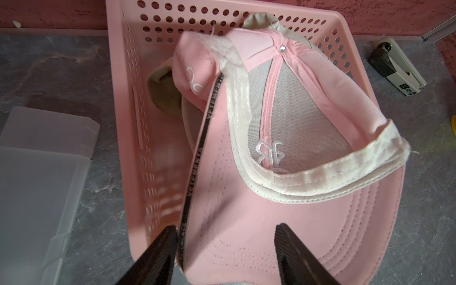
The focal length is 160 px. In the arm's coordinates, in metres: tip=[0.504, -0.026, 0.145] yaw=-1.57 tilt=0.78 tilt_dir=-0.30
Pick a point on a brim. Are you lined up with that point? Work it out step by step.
Brim: at (271, 222)
Where the gripper would land if it went straight down: (199, 208)
Offset right in the image: about 0.048 m
Offset up in the image: about -0.002 m
Image right, in the arm's axes = (cos(yaw), sin(yaw)) = (cos(-1.57), sin(-1.57)) = (0.001, -1.000)
Image up, in the arm's axes = (-sin(yaw), cos(yaw)) = (1.000, 0.001)
Move = offset right * image right + offset up * image up = 0.048 * (0.001, -1.000) + (-0.002) * (1.000, 0.001) = (-0.002, -0.048) m
New position = tip + move = (0.504, -0.026) + (-0.002, -0.048) = (0.502, -0.074) m
Distance to move = sqrt((-0.002)^2 + (-0.048)^2) = 0.048 m
Lined up (within 0.02 m)? 0.048 >= 0.02, so no
